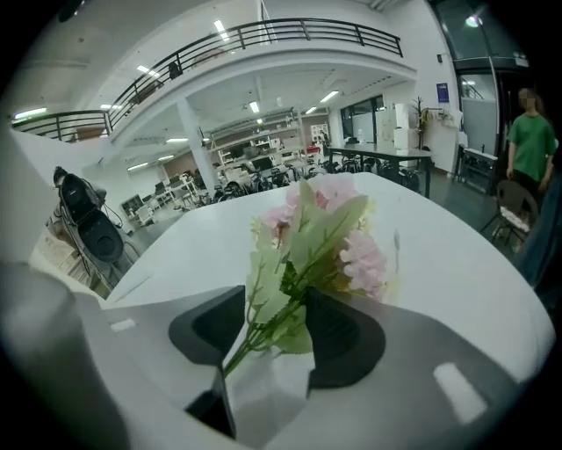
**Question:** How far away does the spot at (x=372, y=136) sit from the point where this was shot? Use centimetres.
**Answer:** 371.2 cm

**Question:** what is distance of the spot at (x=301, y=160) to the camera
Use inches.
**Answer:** 114.9 in

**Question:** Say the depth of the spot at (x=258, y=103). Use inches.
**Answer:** 132.1 in

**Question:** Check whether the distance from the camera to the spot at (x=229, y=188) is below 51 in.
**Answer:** nope

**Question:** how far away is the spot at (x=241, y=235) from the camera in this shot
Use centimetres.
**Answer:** 26.2 cm

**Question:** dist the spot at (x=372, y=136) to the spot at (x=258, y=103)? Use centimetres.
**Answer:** 412.1 cm

